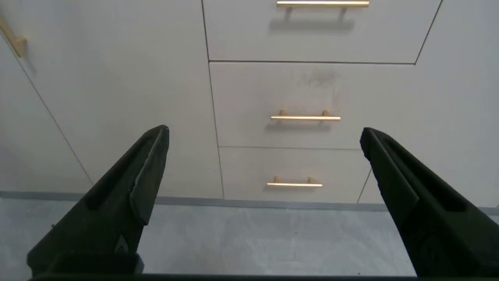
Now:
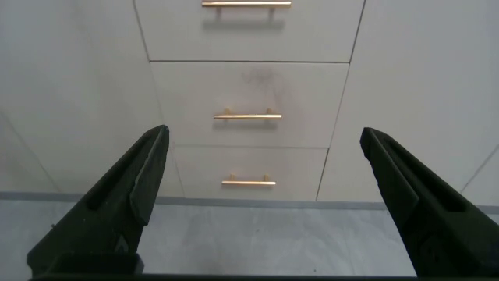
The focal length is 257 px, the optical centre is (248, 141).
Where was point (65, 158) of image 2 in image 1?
[107, 159]
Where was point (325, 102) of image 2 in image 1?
[383, 104]
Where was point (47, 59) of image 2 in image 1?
[105, 60]
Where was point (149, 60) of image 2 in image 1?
[208, 60]
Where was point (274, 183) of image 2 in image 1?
[321, 185]
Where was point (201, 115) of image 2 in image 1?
[254, 117]
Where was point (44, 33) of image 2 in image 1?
[106, 33]
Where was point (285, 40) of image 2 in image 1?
[352, 41]
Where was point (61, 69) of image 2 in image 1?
[118, 70]
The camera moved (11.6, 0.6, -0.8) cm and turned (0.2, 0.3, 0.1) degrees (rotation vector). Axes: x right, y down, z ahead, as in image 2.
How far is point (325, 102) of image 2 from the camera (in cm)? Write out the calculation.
Same point in image 1: (383, 104)
Lens distortion: small
Without the rotation = (383, 104) rotated by (-0.2, -0.3, -0.1) degrees = (381, 105)
Shift in x = 381 − 325 = 56 px
Pixels from centre = 381 − 248 = 133 px
Depth = (focal length × move right − pixels from centre × move ahead) / shift = (257 × 11.6 − 133 × (-0.8)) / 56 = (2981.2 − (-106.4)) / 56 = 3087.6 / 56 = 55.1 cm
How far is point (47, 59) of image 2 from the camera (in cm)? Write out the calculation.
Same point in image 1: (105, 60)
Lens distortion: small
Without the rotation = (105, 60) rotated by (-0.2, -0.3, -0.1) degrees = (103, 61)
Shift in x = 103 − 47 = 56 px
Pixels from centre = 103 − 248 = -145 px
Depth = (focal length × move right − pixels from centre × move ahead) / shift = (257 × 11.6 − (-145) × (-0.8)) / 56 = (2981.2 − 116) / 56 = 2865.2 / 56 = 51.2 cm
